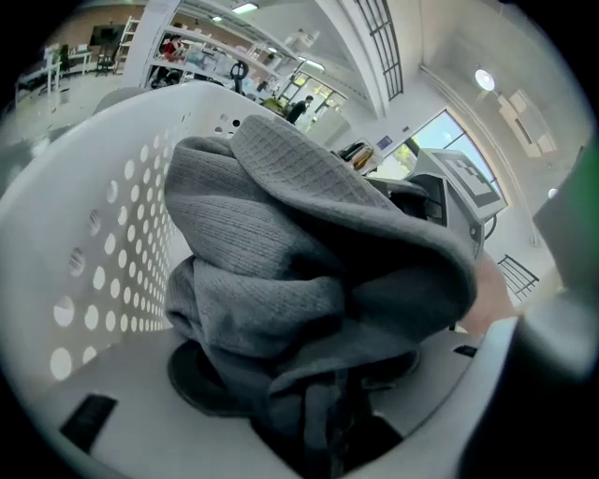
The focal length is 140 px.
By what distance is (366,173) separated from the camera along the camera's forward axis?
161.88 inches

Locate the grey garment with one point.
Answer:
[309, 253]

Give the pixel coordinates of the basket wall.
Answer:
[94, 262]
